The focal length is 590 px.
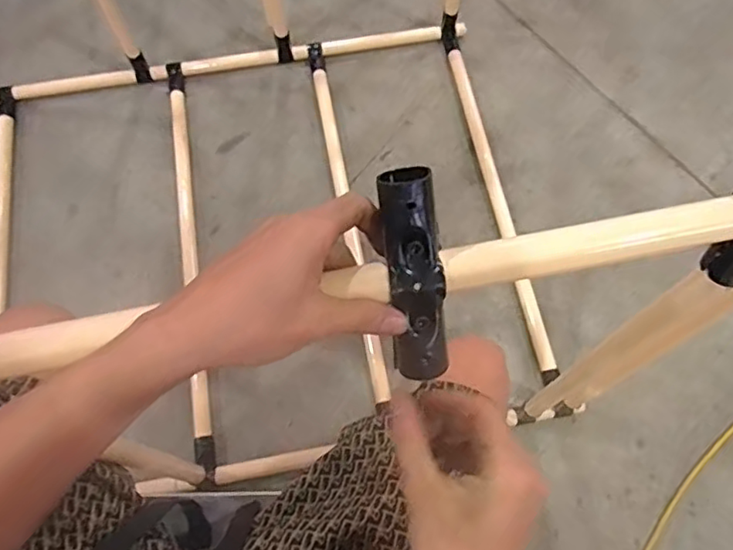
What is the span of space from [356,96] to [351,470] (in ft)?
2.94

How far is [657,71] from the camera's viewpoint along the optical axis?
126.5 cm

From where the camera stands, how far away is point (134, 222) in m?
1.17

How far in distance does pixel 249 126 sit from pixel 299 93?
0.423 ft

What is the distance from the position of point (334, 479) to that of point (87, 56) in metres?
1.18

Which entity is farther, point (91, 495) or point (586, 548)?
point (586, 548)

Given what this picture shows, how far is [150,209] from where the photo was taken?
118.1cm

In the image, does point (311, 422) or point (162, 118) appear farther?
point (162, 118)

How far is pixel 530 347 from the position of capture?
1045 mm

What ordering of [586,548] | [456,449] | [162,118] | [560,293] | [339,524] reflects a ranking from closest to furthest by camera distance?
[456,449] → [339,524] → [586,548] → [560,293] → [162,118]

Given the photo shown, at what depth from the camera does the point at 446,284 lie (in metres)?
0.36

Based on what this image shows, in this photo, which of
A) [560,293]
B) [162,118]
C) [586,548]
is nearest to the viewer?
[586,548]

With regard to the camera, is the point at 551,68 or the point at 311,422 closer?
the point at 311,422

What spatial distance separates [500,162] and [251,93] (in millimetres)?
543

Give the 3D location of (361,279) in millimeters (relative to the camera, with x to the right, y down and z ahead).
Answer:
(-3, 3, 360)

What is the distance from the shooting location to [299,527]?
54.2 centimetres

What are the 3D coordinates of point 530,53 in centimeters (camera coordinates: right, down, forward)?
(35.4, -47.8, 127.7)

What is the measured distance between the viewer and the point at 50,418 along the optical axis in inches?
11.67

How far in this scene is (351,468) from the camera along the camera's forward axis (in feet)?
1.88

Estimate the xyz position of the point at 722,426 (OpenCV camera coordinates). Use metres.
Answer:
(0.606, 0.257, 1.000)

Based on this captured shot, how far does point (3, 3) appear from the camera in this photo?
1.45m

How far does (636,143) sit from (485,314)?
1.675 feet

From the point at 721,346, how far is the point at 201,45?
4.006ft
